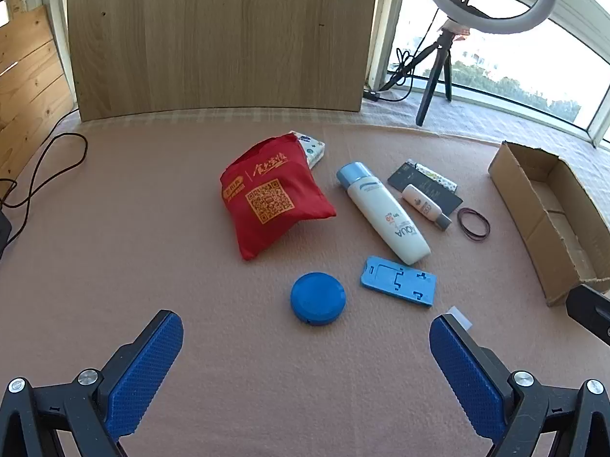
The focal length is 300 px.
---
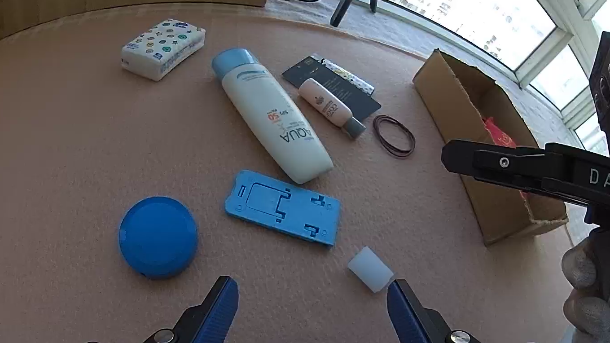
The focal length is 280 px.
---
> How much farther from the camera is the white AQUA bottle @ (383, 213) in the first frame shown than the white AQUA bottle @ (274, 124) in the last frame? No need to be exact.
12 cm
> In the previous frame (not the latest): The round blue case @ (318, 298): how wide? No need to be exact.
5 cm
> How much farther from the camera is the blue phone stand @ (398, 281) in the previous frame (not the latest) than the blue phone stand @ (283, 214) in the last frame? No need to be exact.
10 cm
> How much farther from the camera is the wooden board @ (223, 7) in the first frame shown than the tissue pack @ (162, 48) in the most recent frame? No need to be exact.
17 cm
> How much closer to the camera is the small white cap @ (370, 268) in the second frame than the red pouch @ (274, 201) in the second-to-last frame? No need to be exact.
10 cm
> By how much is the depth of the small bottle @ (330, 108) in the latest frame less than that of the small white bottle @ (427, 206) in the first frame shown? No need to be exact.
10 cm
